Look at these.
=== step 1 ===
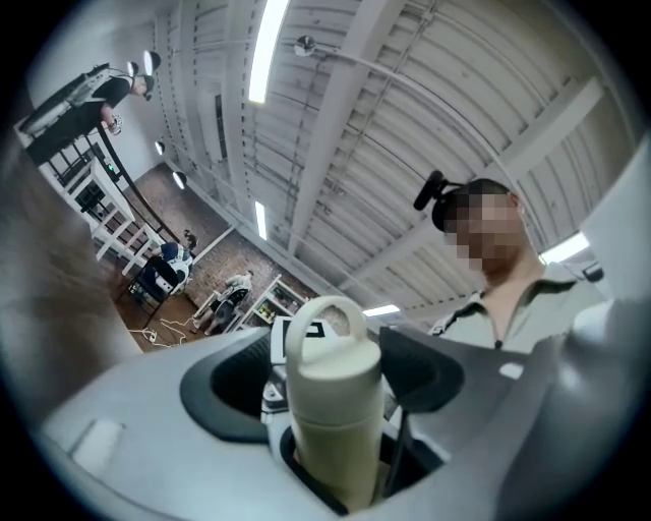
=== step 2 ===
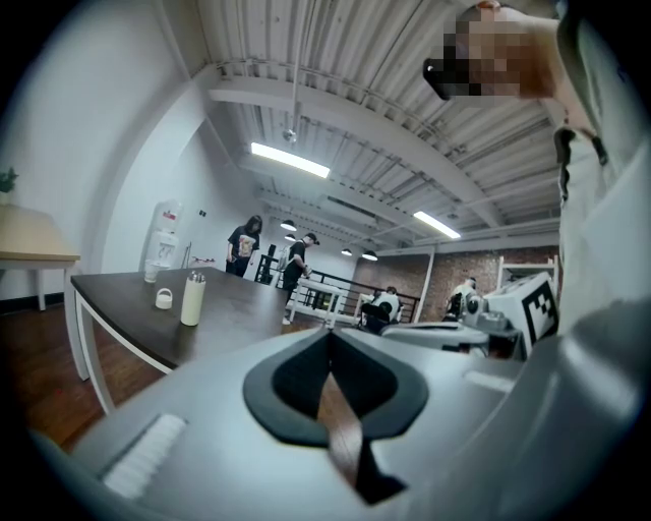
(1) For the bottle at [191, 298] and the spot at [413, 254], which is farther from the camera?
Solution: The spot at [413, 254] is further away.
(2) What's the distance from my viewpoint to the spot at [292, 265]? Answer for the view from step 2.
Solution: Roughly 2.24 m from the viewpoint.
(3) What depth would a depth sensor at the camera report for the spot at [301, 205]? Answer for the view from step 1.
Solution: Approximately 2.22 m.
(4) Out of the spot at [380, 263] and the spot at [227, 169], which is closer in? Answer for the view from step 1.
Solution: The spot at [380, 263] is closest.
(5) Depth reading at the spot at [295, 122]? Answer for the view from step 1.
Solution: I'd say 1.58 m.
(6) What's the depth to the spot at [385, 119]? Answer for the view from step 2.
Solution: The spot at [385, 119] sits about 1.36 m away.
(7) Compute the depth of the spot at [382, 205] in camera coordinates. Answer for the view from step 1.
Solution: That's 1.89 m.
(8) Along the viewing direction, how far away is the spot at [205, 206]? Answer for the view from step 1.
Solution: Its depth is about 3.82 m.
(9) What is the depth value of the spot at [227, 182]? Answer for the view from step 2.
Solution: About 2.68 m.
